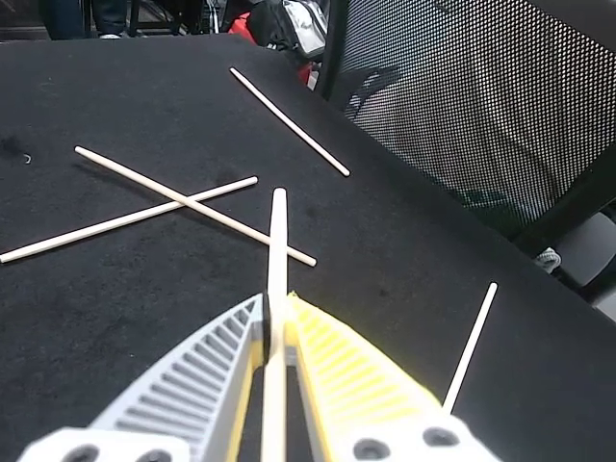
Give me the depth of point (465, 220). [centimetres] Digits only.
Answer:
46.4
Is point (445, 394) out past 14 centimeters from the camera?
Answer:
yes
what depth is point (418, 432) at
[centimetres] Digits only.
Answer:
7.8
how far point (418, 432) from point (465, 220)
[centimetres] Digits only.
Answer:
41.8
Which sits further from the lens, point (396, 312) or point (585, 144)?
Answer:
point (585, 144)
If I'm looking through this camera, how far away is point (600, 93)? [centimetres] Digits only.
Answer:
41.7
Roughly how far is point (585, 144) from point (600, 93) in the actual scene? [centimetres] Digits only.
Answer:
5.5
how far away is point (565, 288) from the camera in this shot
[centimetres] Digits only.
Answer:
44.3
